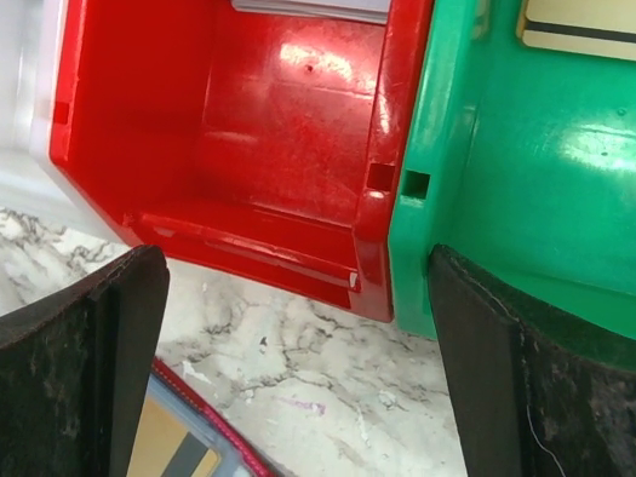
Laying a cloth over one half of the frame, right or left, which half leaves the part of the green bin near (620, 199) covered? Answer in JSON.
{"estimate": "right"}
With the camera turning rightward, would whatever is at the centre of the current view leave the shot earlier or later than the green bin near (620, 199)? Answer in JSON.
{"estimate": "earlier"}
